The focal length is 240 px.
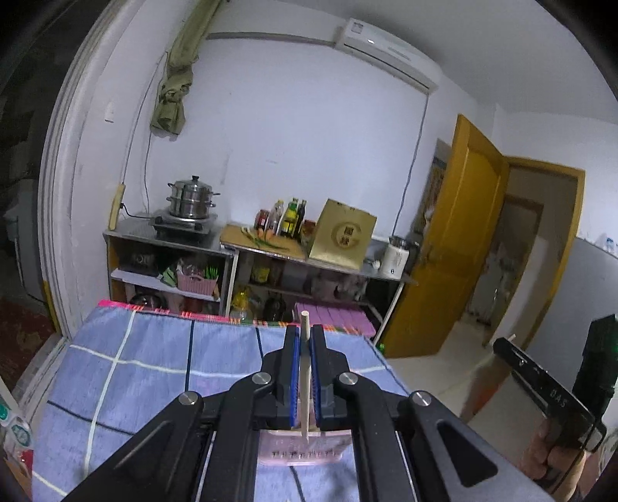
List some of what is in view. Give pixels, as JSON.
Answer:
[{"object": "pale wooden chopstick", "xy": [306, 371]}]

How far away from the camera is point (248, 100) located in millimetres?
1214

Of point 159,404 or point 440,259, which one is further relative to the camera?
point 440,259

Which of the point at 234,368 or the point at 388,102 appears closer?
the point at 234,368

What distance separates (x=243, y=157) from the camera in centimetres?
136.1

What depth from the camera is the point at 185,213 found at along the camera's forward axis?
1.112 metres

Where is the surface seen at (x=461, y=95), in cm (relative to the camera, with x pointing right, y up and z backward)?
(142.8, 160.7, -136.3)

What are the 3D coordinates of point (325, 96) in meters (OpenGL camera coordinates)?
(0.128, 1.175, -1.287)

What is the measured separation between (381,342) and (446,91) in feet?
7.252

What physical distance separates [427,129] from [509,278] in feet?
10.186

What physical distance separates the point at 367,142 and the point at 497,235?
9.324 feet

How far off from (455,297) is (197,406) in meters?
2.109

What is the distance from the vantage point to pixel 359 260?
1287mm

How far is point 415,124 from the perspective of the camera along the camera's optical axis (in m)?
1.444

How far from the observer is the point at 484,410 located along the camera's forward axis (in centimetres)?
90.6

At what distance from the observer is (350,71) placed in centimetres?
122.2

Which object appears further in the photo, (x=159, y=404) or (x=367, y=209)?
(x=367, y=209)

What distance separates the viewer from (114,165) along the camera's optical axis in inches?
31.13
